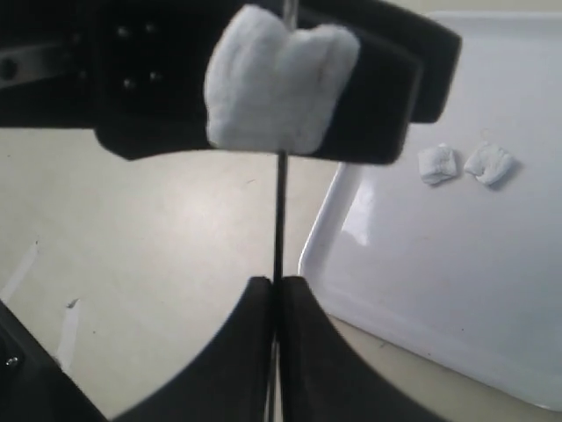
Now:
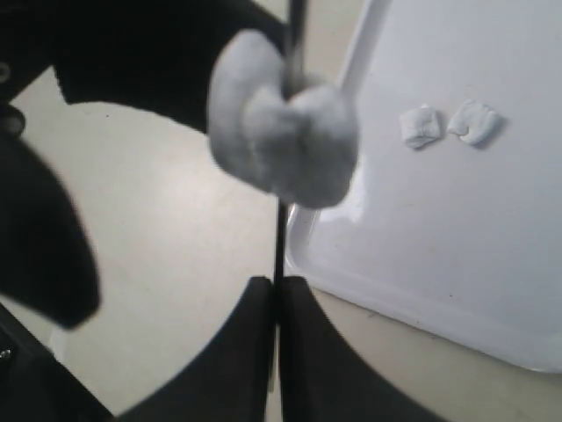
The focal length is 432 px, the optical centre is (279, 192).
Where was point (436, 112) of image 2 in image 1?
[454, 152]
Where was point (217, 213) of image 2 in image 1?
[234, 234]
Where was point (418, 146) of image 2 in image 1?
[434, 182]
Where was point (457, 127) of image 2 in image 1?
[473, 167]
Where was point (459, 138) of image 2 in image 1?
[475, 178]
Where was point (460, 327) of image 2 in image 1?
[471, 361]
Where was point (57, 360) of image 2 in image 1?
[64, 371]
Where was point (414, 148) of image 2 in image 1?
[431, 184]
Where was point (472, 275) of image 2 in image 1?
[484, 311]
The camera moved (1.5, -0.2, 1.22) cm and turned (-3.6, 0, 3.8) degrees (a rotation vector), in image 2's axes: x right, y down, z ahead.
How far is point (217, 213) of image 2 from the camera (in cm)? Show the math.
In image 1: (234, 234)
Lens distortion: small
With the camera's turn undone = (234, 234) rotated by (3.6, 0, -3.8) degrees = (236, 210)
Parallax in x = 236 − 217 = 19 px
Pixels from centre = 236 − 279 = -43 px
Depth = (focal length × move right − pixels from centre × move ahead) ÷ parallax = (432 × 1.5 − (-43) × 1.22) ÷ 19 = (648 − (-52.46)) ÷ 19 = 700.46 ÷ 19 = 36.9 cm
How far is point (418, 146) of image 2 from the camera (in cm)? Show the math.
In image 1: (434, 182)
Lens distortion: small
With the camera's turn undone = (434, 182) rotated by (3.6, 0, -3.8) degrees = (433, 144)
Parallax in x = 433 − 418 = 15 px
Pixels from centre = 433 − 279 = 154 px
Depth = (focal length × move right − pixels from centre × move ahead) ÷ parallax = (432 × 1.5 − 154 × 1.22) ÷ 15 = (648 − 187.88) ÷ 15 = 460.12 ÷ 15 = 30.7 cm
